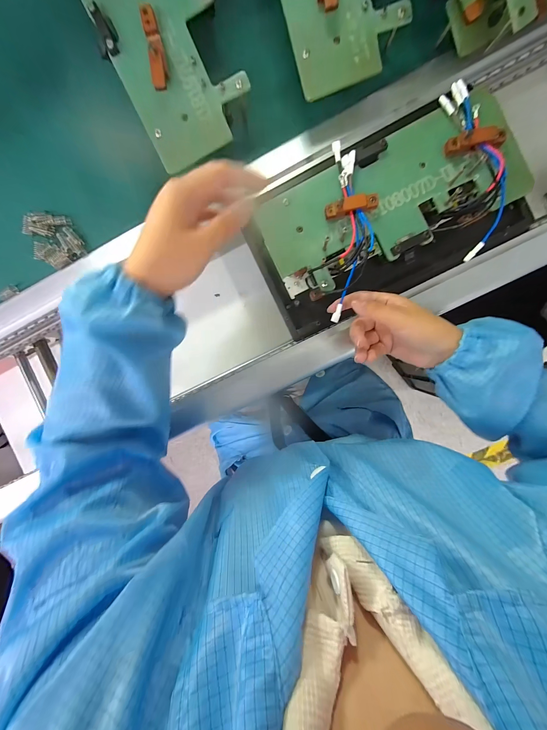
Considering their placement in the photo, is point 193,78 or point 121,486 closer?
point 121,486

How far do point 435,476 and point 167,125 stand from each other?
49.2 centimetres

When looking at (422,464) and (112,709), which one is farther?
(422,464)

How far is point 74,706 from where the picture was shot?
0.13m

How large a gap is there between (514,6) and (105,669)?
0.65m

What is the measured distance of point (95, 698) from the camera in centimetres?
13.2

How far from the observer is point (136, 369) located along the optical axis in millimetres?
220

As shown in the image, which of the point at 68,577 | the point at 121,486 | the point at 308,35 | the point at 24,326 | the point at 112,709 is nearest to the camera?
the point at 112,709

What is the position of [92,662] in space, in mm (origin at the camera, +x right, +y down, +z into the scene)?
(-104, 172, 141)

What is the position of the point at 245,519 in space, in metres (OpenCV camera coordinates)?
(-0.027, 0.152, 0.240)

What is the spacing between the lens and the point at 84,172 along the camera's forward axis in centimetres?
37.3

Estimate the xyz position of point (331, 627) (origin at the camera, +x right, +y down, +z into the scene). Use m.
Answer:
(0.034, 0.155, 0.144)

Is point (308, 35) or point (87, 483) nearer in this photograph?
point (87, 483)

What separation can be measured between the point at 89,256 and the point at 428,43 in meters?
0.53

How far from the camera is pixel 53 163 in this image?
36.1 cm

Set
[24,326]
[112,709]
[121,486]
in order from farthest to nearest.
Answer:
[24,326] > [121,486] > [112,709]

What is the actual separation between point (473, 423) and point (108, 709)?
35.9 cm

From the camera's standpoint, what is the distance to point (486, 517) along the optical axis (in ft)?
0.63

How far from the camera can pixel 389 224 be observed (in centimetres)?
29.0

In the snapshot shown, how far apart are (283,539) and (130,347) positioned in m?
0.20

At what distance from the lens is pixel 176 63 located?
0.28m

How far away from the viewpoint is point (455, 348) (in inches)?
9.60

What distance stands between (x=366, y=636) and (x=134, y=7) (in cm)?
60.5
